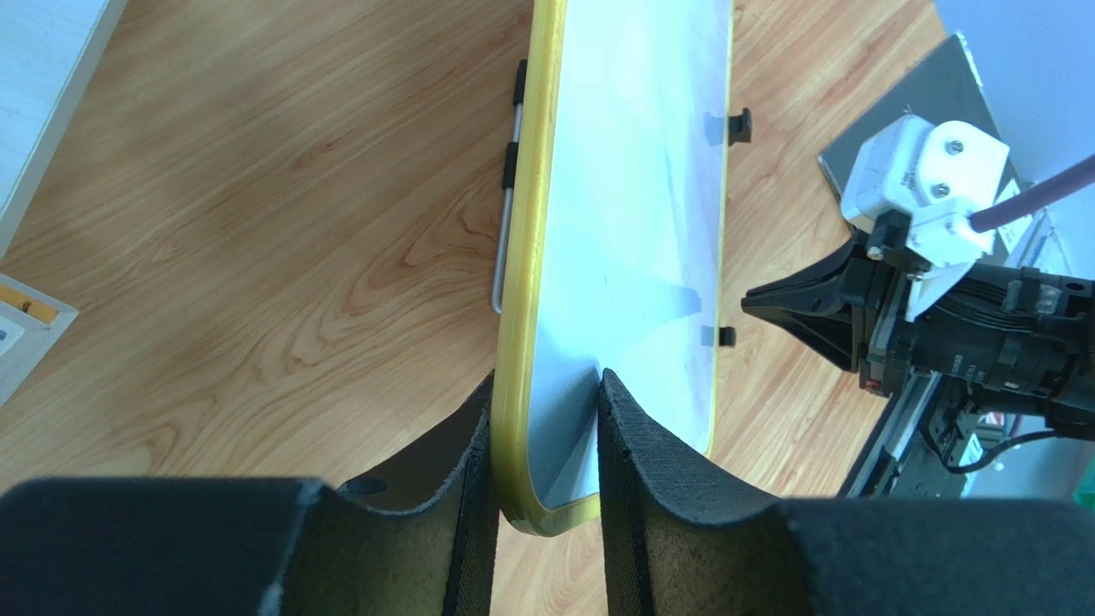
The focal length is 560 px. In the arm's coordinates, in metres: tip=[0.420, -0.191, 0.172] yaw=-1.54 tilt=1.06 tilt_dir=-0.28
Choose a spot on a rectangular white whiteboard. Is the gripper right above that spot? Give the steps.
Rectangular white whiteboard: pixel (630, 192)
Spot straight below the gripper: (406, 376)
Error right in the picture: about 0.028 m
Error up in the picture: about 0.058 m
Picture right, in the arm's axes = (cos(yaw), sin(yaw)) = (cos(-1.54), sin(-1.54)) = (0.031, -1.000)
Picture up, in the arm's axes = (-sin(yaw), cos(yaw)) = (1.000, 0.031)
Move = error right * picture right + error up * picture up = 0.028 * (0.031, -1.000) + 0.058 * (1.000, 0.031) = (0.059, -0.026) m
Goal = tip + move = (0.420, -0.191) + (0.059, -0.026) = (0.479, -0.217) m
Distance to move = sqrt(0.059^2 + (-0.026)^2) = 0.064 m
Lined up (within 0.02 m)? 0.064 >= 0.02, so no
